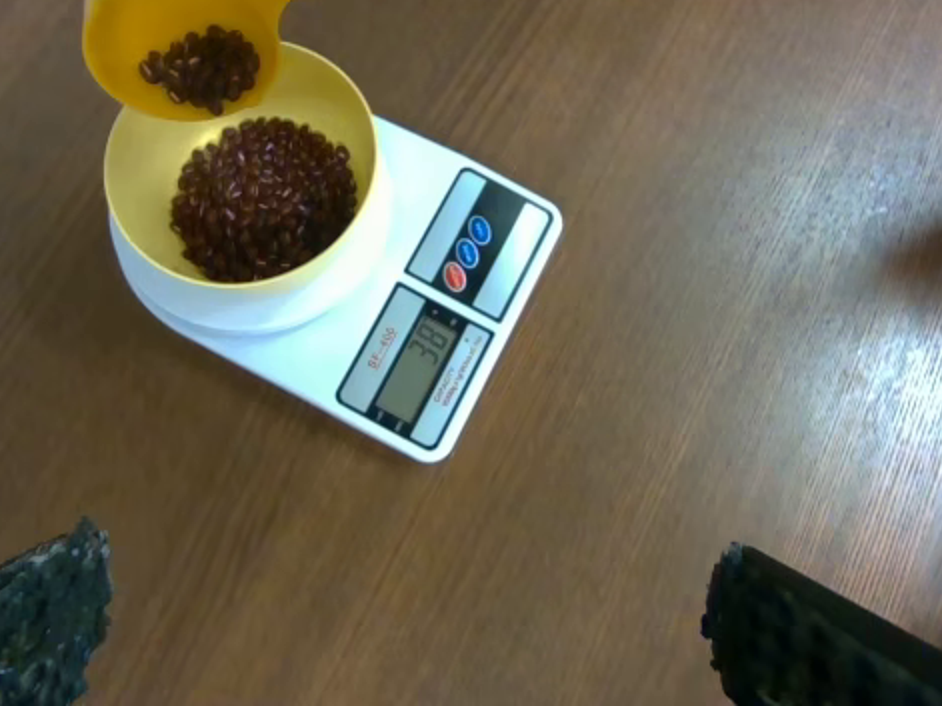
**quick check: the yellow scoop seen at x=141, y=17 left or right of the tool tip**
left

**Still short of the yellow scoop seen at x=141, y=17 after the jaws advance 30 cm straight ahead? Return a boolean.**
false

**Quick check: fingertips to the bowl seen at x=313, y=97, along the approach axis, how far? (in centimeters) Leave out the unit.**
26.4

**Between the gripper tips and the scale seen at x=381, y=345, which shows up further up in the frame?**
the scale seen at x=381, y=345

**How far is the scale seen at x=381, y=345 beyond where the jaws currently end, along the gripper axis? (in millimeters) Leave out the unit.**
220

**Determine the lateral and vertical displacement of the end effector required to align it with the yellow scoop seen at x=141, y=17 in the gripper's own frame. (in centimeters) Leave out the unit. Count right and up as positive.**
(-9.2, 7.7)

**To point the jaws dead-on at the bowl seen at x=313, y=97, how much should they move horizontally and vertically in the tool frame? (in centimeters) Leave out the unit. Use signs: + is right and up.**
(-5.1, 4.3)

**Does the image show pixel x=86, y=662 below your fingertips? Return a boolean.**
true

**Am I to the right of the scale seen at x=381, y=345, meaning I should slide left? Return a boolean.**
true

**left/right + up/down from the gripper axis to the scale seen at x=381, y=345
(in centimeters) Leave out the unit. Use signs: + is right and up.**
(-1.9, -6.9)

